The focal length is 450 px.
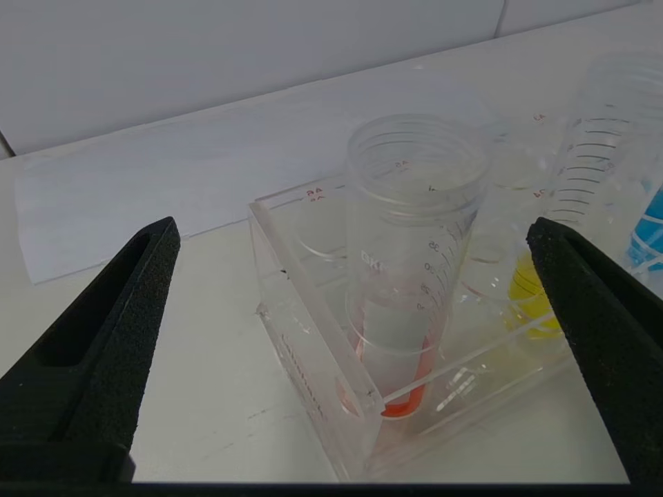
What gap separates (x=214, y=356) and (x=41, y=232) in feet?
0.393

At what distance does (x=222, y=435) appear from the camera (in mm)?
173

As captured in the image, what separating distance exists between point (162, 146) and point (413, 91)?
0.185 metres

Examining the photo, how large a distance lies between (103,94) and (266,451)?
0.240 m

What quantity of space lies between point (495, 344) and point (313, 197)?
10.7 cm

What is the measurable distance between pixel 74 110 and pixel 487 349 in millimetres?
279

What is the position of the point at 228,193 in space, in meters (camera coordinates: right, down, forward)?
(-0.060, -0.032, 0.257)

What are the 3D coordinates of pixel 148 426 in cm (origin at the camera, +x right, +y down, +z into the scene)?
(-7.3, 7.0, 17.3)

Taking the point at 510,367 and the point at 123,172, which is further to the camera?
the point at 123,172

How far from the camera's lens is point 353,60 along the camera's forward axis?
354 millimetres

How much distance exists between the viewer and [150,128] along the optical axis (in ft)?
0.961

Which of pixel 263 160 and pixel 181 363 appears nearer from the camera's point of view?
pixel 181 363

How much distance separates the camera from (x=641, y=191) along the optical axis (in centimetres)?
14.4

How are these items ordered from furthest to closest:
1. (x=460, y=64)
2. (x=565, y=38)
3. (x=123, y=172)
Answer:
1. (x=565, y=38)
2. (x=460, y=64)
3. (x=123, y=172)

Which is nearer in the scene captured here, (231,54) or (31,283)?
(31,283)

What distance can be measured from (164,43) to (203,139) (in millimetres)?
63

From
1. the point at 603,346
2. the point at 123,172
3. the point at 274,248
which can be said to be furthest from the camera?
the point at 123,172

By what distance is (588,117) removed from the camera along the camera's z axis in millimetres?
138

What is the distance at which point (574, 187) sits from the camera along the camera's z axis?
5.88 inches

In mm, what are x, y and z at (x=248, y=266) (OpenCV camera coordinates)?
(-42, 9, 225)

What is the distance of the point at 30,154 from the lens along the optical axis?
0.277 meters

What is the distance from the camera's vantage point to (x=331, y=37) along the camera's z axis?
33.0 centimetres

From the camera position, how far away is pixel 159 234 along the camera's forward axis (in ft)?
0.352
